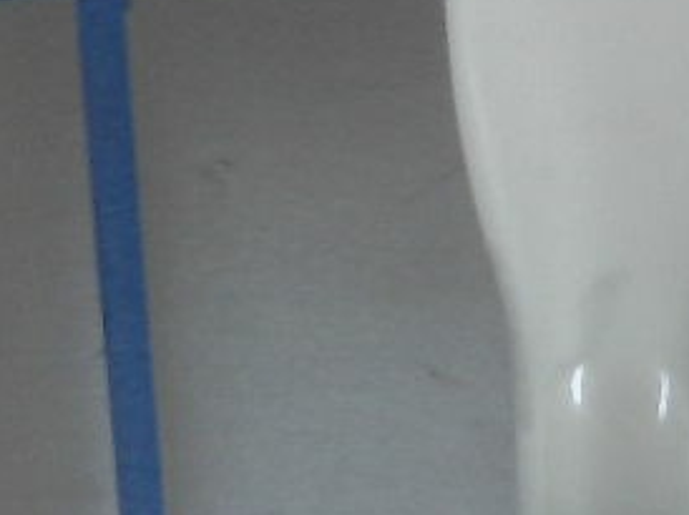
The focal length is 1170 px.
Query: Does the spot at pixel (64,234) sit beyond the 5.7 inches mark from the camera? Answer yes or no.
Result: Yes.
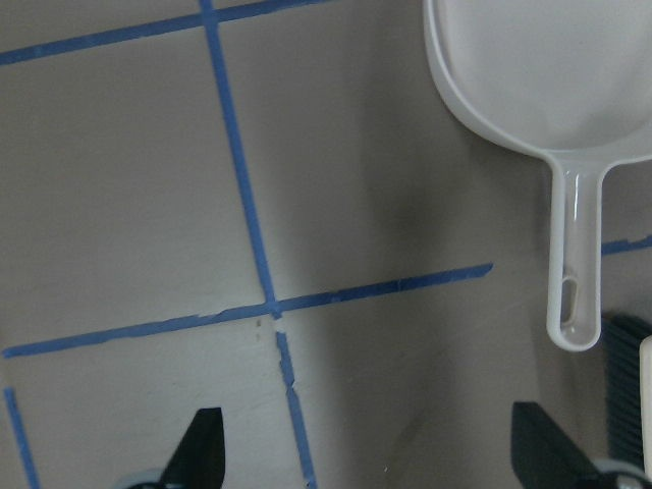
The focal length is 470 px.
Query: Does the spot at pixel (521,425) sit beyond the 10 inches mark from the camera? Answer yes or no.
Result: No.
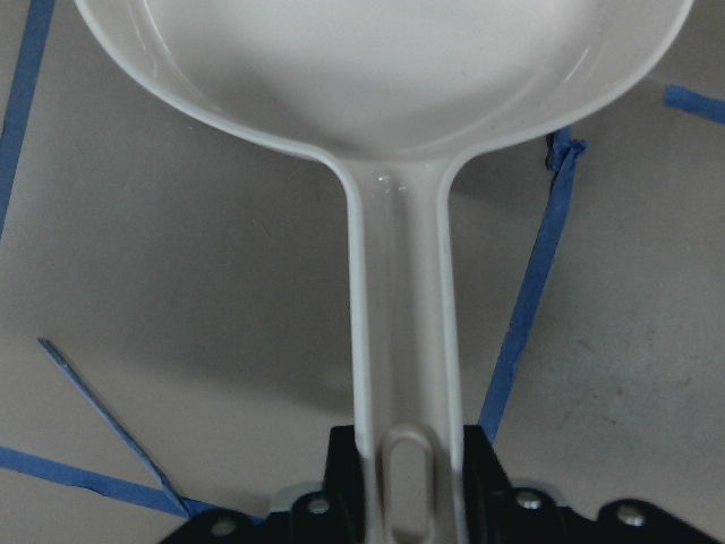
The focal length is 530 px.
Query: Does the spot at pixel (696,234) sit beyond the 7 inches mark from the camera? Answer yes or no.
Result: Yes.
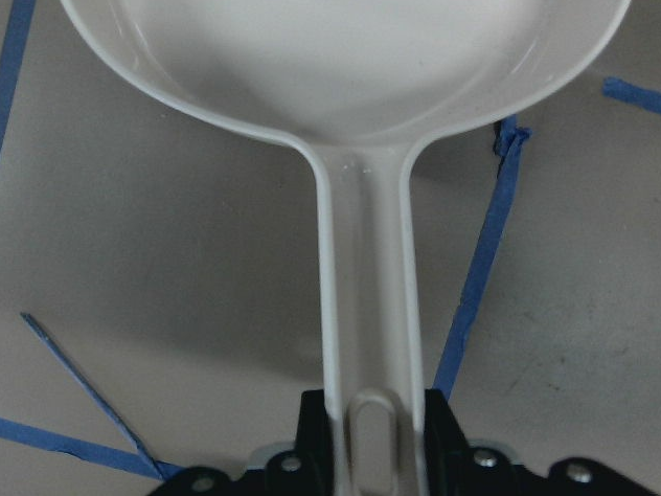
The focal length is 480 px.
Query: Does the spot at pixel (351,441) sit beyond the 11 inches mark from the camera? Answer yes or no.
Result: No.
